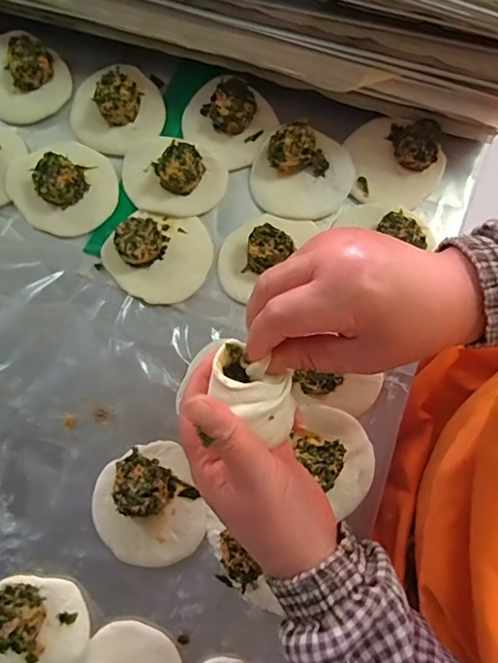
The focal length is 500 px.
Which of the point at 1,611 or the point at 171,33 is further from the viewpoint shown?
the point at 171,33

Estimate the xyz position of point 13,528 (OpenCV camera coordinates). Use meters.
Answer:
(-0.192, 0.161, 0.409)

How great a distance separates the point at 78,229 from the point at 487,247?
0.344 metres

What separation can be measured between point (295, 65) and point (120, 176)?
0.185 meters

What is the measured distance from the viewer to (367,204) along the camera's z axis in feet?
1.482

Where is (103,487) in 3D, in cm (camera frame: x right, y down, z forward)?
(-11.9, 12.8, 40.9)

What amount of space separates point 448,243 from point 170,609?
1.101ft

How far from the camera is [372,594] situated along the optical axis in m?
0.252

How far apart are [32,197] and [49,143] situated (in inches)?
2.45

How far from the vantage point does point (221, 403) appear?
253mm

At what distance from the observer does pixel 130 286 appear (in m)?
0.445

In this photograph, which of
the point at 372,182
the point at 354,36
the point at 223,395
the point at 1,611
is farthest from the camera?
the point at 372,182

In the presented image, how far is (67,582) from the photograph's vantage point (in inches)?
15.74

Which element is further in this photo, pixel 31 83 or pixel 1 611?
pixel 31 83

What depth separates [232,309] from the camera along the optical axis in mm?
441

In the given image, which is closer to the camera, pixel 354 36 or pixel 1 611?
pixel 1 611

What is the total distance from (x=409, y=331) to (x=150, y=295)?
0.260 metres

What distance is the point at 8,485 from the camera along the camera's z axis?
418 mm

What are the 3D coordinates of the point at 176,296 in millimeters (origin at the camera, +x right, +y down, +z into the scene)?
(-64, -31, 444)

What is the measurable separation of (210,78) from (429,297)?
34.3 cm

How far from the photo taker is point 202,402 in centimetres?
24.7

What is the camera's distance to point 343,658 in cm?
24.1

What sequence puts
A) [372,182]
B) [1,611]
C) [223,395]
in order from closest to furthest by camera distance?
[223,395] < [1,611] < [372,182]
